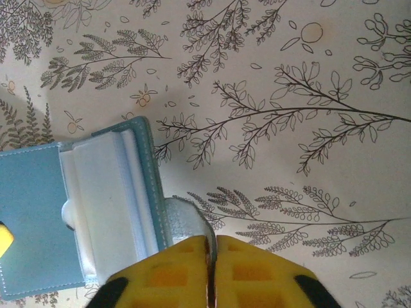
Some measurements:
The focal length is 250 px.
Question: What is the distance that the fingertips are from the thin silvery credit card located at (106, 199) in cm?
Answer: 7.1 centimetres

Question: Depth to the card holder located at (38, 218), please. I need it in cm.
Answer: 17.2 centimetres

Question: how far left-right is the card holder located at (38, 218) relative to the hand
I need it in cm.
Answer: 11.8 centimetres to the left

